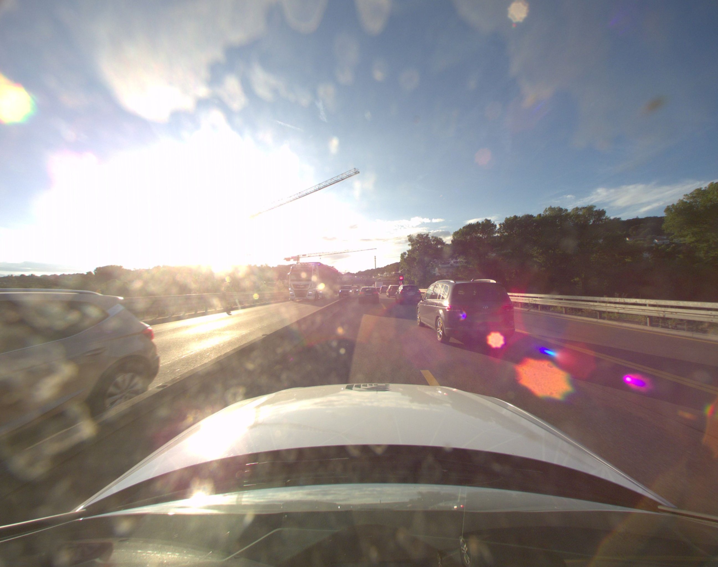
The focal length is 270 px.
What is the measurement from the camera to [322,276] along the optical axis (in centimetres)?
3054

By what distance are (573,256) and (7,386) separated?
306 feet

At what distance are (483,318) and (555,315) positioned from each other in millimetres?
9124

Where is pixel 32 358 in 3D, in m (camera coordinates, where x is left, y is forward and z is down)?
(2.73, 2.21, 0.63)

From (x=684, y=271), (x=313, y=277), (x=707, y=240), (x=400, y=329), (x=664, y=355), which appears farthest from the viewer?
(x=707, y=240)

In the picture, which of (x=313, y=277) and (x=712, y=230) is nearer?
(x=313, y=277)

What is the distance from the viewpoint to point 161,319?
3719 millimetres

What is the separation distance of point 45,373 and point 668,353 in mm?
9745

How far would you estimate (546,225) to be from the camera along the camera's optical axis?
256 feet

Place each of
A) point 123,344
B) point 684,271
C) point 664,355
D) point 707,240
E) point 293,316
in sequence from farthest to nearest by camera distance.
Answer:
point 707,240, point 684,271, point 293,316, point 664,355, point 123,344

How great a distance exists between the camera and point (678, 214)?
69.3 metres

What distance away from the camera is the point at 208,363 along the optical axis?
3.22 meters

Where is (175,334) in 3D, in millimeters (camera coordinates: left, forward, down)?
(2674, 3807, 736)

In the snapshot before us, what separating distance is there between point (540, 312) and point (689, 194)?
95489 millimetres

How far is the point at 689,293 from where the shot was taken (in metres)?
57.1

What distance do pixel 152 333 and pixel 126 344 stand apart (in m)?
0.50

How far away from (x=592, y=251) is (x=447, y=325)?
86421 mm

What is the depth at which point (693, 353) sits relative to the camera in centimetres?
569

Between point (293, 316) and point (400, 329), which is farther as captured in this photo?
point (293, 316)

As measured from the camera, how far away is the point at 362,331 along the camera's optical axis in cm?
855

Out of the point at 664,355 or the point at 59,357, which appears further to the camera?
the point at 664,355

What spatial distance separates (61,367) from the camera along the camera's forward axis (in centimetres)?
241

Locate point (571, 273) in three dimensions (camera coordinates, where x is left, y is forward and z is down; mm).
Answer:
(-58238, 75564, -2386)
